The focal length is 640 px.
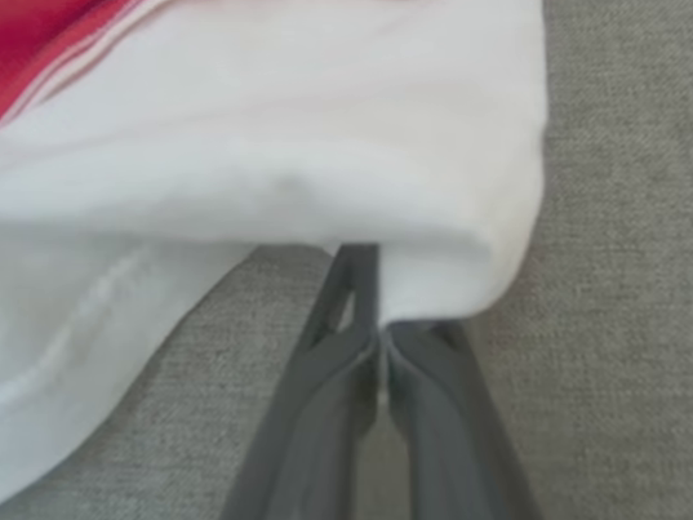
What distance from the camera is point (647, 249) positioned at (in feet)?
0.322

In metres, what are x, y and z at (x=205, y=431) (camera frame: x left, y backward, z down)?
(0.022, -0.107, 0.027)

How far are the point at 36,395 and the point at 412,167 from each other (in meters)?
0.071

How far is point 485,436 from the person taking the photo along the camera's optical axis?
0.066 metres

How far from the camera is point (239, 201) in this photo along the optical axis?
8.7cm

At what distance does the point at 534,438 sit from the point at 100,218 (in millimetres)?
70

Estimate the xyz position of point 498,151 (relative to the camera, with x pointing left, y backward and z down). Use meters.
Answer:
(-0.022, -0.088, -0.015)

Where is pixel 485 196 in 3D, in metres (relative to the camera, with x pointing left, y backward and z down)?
(-0.018, -0.082, -0.008)

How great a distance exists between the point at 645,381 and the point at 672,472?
13mm

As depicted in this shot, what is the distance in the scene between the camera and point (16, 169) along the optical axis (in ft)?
0.312

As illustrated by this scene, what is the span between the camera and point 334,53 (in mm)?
108

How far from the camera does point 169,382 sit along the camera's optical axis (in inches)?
4.40

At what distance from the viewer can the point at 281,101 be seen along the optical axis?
99 mm

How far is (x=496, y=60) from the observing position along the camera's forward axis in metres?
0.101

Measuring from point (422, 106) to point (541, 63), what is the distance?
25 millimetres

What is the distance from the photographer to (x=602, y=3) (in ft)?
0.383

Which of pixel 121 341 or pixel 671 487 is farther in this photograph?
pixel 121 341

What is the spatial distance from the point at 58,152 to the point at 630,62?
99 millimetres

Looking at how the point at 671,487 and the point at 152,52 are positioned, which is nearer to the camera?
the point at 671,487

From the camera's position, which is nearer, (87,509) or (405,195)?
(405,195)

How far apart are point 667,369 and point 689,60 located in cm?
5.8
